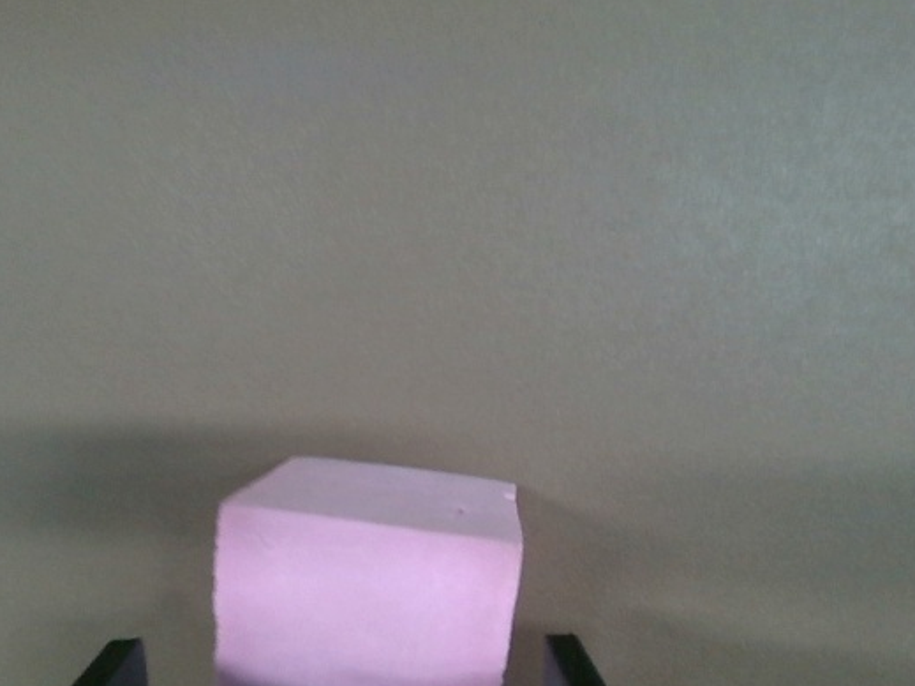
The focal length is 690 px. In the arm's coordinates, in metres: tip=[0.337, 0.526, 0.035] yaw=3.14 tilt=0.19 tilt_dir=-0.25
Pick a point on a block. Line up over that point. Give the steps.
Block: pixel (365, 579)
Going straight down, the gripper lands at: (347, 646)
Gap right in the image ≈ 0.011 m
Gap up in the image ≈ 0.026 m
Image right, in the arm's axes = (cos(yaw), sin(yaw)) = (cos(3.14), sin(3.14)) = (-1.000, 0.002)
Image up, in the arm's axes = (-sin(yaw), cos(yaw)) = (-0.002, -1.000)
Move = gap right × image right + gap up × image up = 0.011 × (-1.000, 0.002) + 0.026 × (-0.002, -1.000) = (-0.011, -0.026) m
Target = tip + move = (0.337, 0.526) + (-0.011, -0.026) = (0.326, 0.500) m
Length of the move = √((-0.011)² + (-0.026)²) = 0.028 m
Lined up before the move (within 0.02 m)? 0.028 ≥ 0.02, so no
